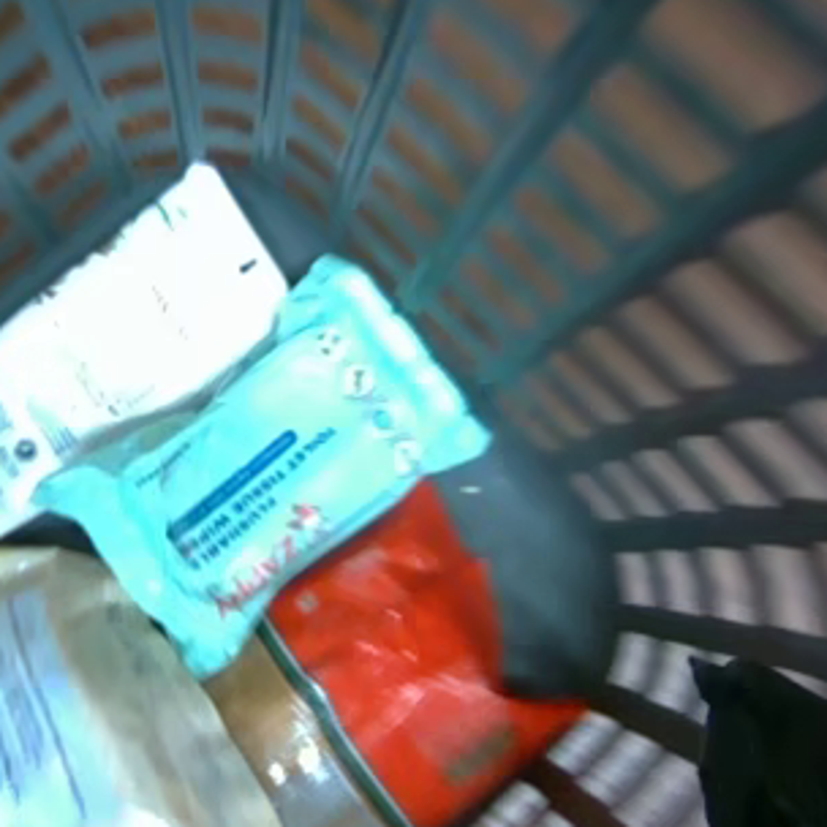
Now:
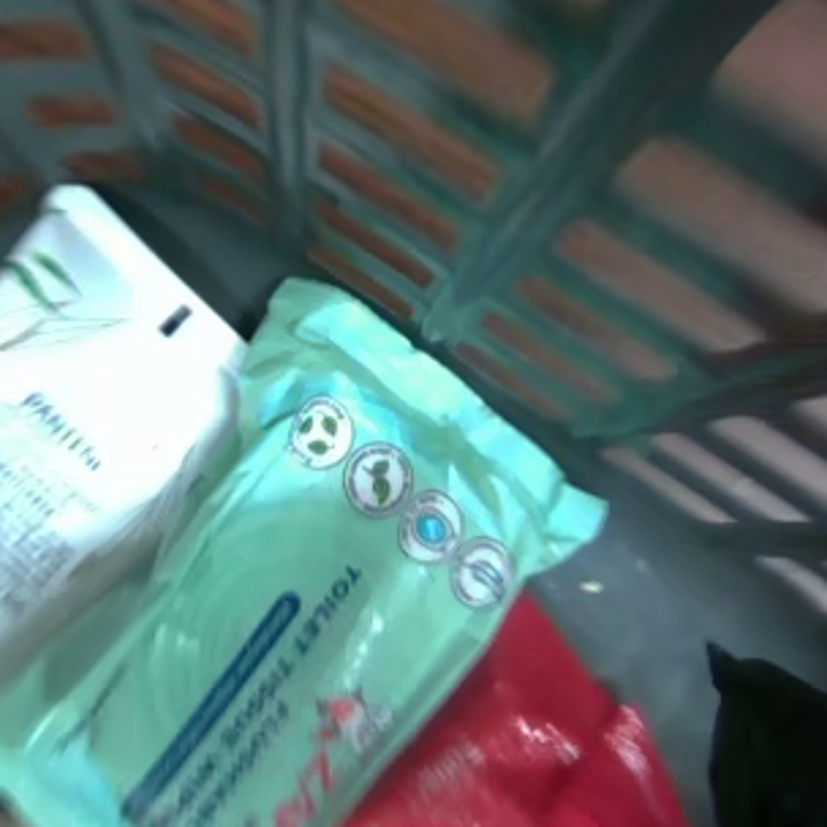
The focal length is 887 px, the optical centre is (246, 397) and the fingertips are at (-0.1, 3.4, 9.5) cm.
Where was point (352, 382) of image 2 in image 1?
[353, 320]
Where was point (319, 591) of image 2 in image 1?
[309, 435]
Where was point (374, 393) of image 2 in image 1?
[364, 331]
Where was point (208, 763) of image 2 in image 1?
[221, 519]
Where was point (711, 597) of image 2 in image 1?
[546, 512]
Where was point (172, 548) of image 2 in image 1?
[227, 388]
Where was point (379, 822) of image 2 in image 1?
[311, 587]
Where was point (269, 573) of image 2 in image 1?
[282, 416]
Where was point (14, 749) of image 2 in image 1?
[116, 475]
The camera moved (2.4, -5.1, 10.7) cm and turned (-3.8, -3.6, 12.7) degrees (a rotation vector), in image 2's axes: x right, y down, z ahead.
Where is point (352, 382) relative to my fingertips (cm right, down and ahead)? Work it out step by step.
In image 1: (353, 320)
Lens distortion: small
Corrected for the turn = (353, 320) rotated by (3.8, 3.6, -12.7) degrees = (384, 231)
Shift in y = 231 - 382 = -151 px
Pixels from centre = 231 - 397 = -166 px
Depth = (focal length * move down - pixels from centre * move ahead) / shift = (887 * (-5.1) - (-166) * 10.7) / (-151) = (-4523.7 - (-1776.2)) / (-151) = -2747.5 / (-151) = 18.2 cm
Right of the camera = (x - centre x) * depth / focal length = (352 - 246) * 18.2 / 887 = 2.2 cm
Down from the camera = (y - centre y) * depth / focal length = (382 - 397) * 18.2 / 887 = -0.3 cm
Offset = (right, down, depth) - fingertips = (2.2, -0.3, 18.2) - (-0.1, 3.4, 9.5) = (2.3, -3.7, 8.7) cm
If I closed now, would that point be between the fingertips? no
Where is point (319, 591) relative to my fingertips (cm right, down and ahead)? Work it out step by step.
In image 1: (309, 435)
Lens distortion: small
Corrected for the turn = (309, 435) rotated by (3.8, 3.6, -12.7) degrees = (365, 356)
Shift in y = 356 - 591 = -235 px
Pixels from centre = 356 - 397 = -41 px
Depth = (focal length * move down - pixels from centre * move ahead) / shift = (887 * (-5.1) - (-41) * 10.7) / (-235) = (-4523.7 - (-438.7)) / (-235) = -4085 / (-235) = 17.4 cm
Right of the camera = (x - centre x) * depth / focal length = (319 - 246) * 17.4 / 887 = 1.4 cm
Down from the camera = (y - centre y) * depth / focal length = (591 - 397) * 17.4 / 887 = 3.8 cm
Offset = (right, down, depth) - fingertips = (1.4, 3.8, 17.4) - (-0.1, 3.4, 9.5) = (1.5, 0.4, 7.9) cm
If I closed now, would that point be between the fingertips? no
